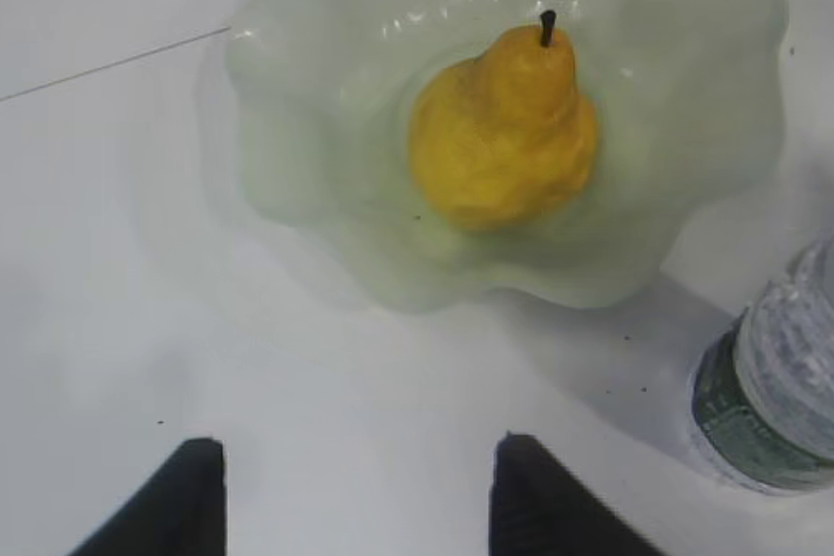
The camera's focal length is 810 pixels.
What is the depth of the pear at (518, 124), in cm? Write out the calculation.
Physical size ≈ 7.2 cm
Edge pixels: (410, 164), (588, 100)
Apparent size = √((588 - 410)² + (164 - 100)²) = 189 px
Distance = focal length × physical size / apparent size = 810 × 7.2 / 189 = 30.9 cm
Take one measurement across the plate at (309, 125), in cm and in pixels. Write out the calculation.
Physical size ≈ 20.8 cm
Edge pixels: (238, 110), (783, 110)
Apparent size = 783 - 238 = 545 px
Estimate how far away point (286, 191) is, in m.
0.331
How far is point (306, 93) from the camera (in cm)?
37.0
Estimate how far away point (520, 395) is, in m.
0.328
